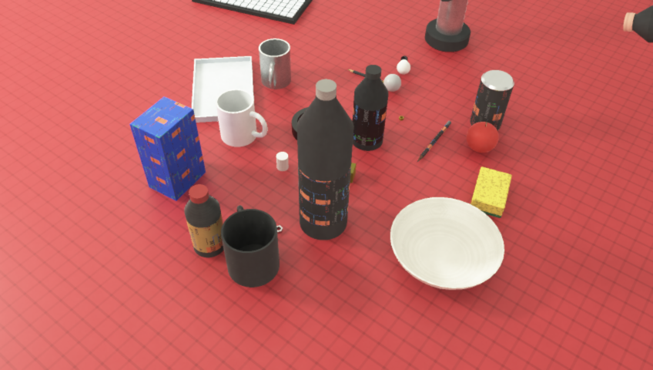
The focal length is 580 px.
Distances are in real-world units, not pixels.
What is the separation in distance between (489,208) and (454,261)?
0.135m

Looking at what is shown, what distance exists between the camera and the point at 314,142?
867 mm

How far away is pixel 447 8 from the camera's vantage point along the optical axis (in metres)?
1.376

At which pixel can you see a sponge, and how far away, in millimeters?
[491, 192], 1080 millimeters

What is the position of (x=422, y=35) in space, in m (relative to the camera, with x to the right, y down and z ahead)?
(0.245, -0.381, 1.482)

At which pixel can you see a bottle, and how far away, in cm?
(370, 110), 111.4 cm

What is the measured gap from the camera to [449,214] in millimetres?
1053

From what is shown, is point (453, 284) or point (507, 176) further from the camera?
point (507, 176)

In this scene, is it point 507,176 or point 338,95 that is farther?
point 338,95

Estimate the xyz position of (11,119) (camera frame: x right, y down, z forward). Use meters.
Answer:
(-0.674, -0.139, 1.239)

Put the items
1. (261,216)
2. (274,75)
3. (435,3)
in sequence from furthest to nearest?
(435,3)
(274,75)
(261,216)

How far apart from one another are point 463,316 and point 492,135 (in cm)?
39.5

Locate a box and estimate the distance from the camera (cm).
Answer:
(169,147), 100.6 cm

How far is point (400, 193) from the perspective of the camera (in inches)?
43.96

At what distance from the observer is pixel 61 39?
144.3 cm

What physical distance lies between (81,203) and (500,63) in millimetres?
994

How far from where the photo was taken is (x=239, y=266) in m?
0.926

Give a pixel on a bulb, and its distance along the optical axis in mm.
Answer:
[403,65], 1348 mm

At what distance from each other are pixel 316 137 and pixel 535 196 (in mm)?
497

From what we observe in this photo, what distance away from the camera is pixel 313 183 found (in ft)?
3.058

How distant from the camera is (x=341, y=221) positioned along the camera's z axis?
3.344 ft
